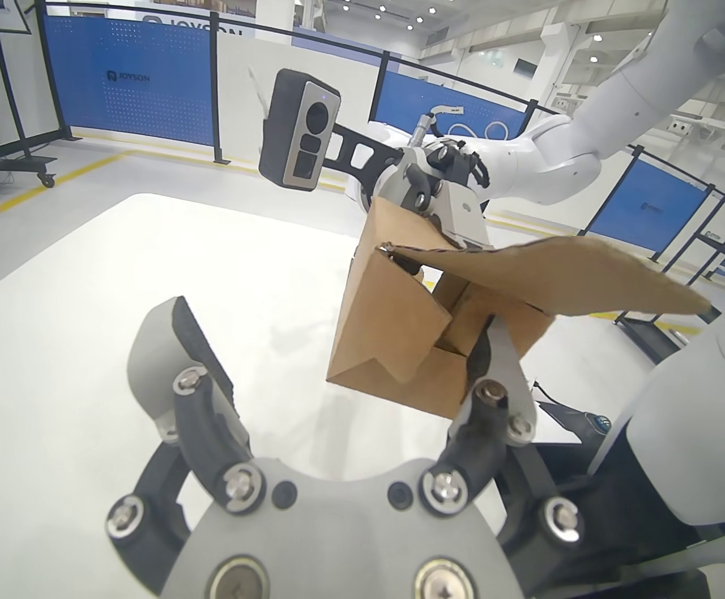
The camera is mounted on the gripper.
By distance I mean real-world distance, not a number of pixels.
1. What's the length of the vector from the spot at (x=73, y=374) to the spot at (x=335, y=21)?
Around 666.9 centimeters.
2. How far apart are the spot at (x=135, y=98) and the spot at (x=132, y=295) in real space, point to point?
Around 316.3 centimeters.
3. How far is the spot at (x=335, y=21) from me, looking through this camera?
Around 452.5 centimeters.
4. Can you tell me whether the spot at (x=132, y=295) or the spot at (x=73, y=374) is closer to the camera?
The spot at (x=73, y=374).
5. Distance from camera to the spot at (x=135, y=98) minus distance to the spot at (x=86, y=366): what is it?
Around 203.8 centimeters.
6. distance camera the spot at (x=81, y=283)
Around 33.1 centimeters.
